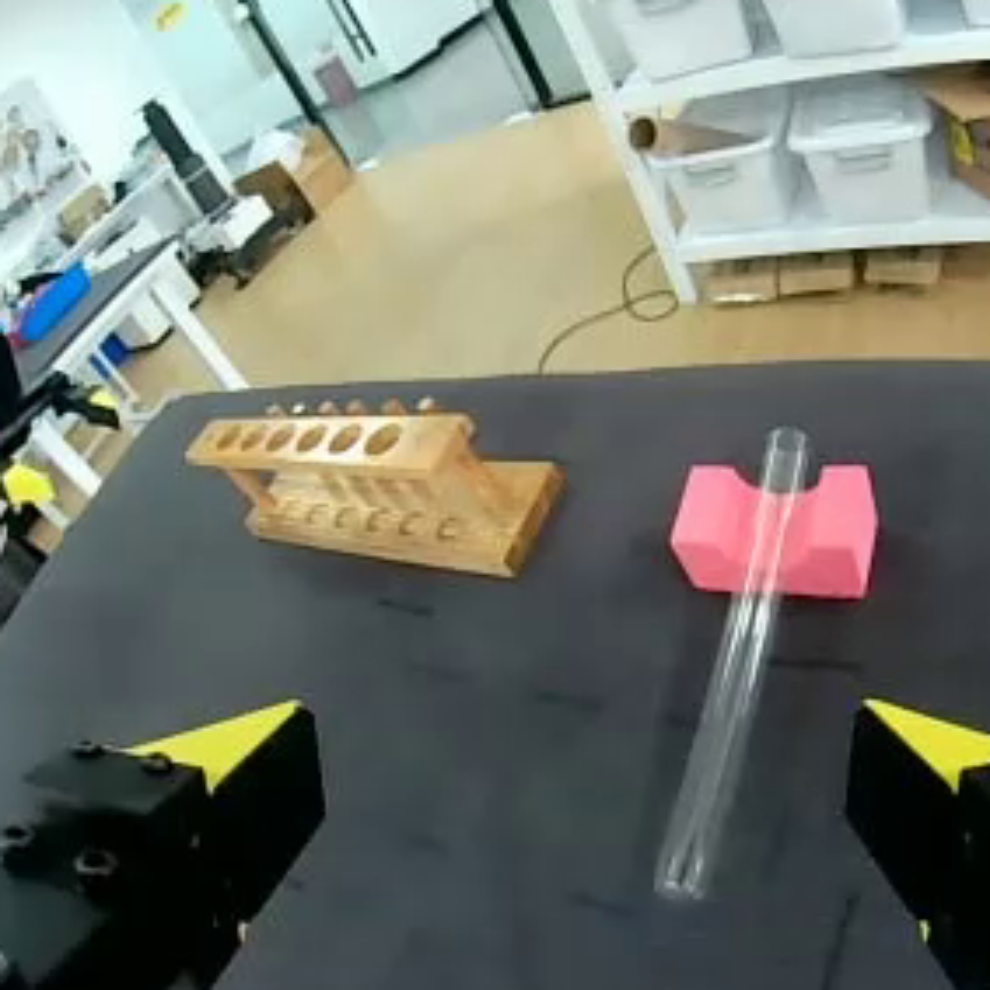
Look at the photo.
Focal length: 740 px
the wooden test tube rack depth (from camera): 47.4 centimetres
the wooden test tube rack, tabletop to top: 8.5 centimetres
